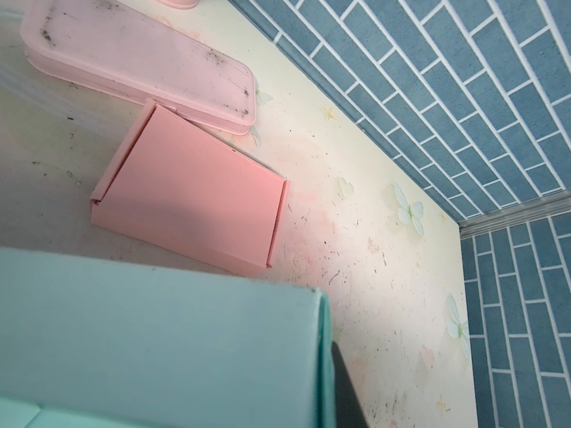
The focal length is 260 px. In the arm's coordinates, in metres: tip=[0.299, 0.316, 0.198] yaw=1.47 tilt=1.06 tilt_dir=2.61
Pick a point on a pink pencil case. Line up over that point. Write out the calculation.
Pink pencil case: at (134, 56)
Going straight down, the gripper lands at: (182, 349)
Gap right in the picture ≈ -0.098 m
Gap up in the picture ≈ 0.240 m
Picture right, in the arm's axes = (cos(yaw), sin(yaw)) = (cos(1.47), sin(1.47)) = (0.101, 0.995)
Picture up, in the arm's axes = (-sin(yaw), cos(yaw)) = (-0.995, 0.101)
Move = gap right · picture right + gap up · picture up = -0.098 · (0.101, 0.995) + 0.240 · (-0.995, 0.101) = (-0.249, -0.073) m
Target = tip + move = (0.299, 0.316) + (-0.249, -0.073) = (0.050, 0.243) m
Distance to move = √((-0.249)² + (-0.073)²) = 0.259 m
Already lined up (within 0.02 m)? 0.259 ≥ 0.02, so no
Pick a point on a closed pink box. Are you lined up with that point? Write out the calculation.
Closed pink box: at (191, 205)
Going straight down, the gripper lands at: (182, 349)
Gap right in the picture ≈ -0.023 m (as if seen from straight overhead; perspective puts the point's pixel right of the landing spot)
Gap up in the picture ≈ 0.106 m
Picture right, in the arm's axes = (cos(yaw), sin(yaw)) = (cos(1.47), sin(1.47)) = (0.101, 0.995)
Picture up, in the arm's axes = (-sin(yaw), cos(yaw)) = (-0.995, 0.101)
Move = gap right · picture right + gap up · picture up = -0.023 · (0.101, 0.995) + 0.106 · (-0.995, 0.101) = (-0.108, -0.012) m
Target = tip + move = (0.299, 0.316) + (-0.108, -0.012) = (0.191, 0.304) m
Distance to move = √((-0.108)² + (-0.012)²) = 0.109 m
Lined up (within 0.02 m)? 0.109 ≥ 0.02, so no
